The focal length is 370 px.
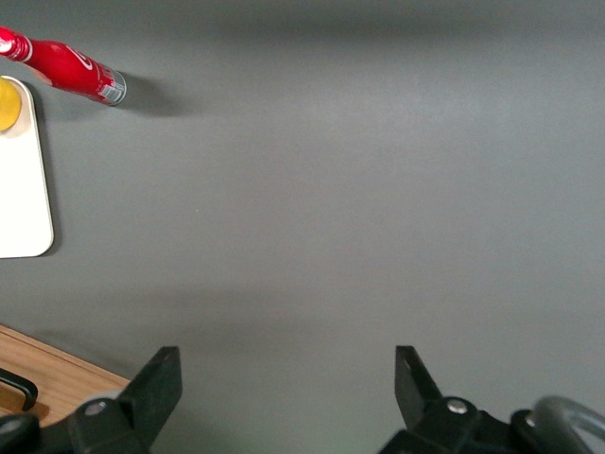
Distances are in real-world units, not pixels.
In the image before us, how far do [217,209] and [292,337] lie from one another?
232 millimetres

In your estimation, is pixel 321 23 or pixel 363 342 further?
pixel 363 342

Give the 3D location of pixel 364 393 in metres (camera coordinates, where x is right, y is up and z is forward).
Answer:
(0.094, -0.271, 0.590)

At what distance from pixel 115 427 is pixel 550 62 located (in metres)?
0.663

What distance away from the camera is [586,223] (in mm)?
557

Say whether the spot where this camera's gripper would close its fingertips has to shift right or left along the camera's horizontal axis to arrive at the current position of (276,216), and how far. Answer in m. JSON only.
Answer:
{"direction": "left", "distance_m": 0.036}

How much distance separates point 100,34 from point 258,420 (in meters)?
0.642

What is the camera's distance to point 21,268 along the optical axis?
0.565m

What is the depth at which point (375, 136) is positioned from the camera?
1.775 feet

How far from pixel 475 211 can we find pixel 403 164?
13.3cm

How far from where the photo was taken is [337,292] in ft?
1.869

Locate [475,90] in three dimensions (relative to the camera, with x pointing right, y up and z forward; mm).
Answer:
(248, 202, 532)

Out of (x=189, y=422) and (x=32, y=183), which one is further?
(x=189, y=422)

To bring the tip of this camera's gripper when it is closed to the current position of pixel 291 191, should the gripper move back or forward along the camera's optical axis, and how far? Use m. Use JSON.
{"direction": "forward", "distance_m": 0.396}

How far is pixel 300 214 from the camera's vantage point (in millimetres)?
555

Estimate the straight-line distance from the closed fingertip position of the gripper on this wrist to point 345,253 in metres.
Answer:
0.414

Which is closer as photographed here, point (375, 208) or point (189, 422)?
point (375, 208)

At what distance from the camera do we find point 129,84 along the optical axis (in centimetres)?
53.4

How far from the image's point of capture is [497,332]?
1.899 ft

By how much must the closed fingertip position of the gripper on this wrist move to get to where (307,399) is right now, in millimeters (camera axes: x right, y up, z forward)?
(11, -227, 436)

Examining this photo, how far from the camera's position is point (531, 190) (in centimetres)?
55.1

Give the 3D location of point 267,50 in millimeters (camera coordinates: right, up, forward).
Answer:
(-56, 257, 527)

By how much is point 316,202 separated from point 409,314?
230 millimetres

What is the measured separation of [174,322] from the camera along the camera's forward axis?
0.575m

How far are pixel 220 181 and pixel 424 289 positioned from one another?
35.7 cm
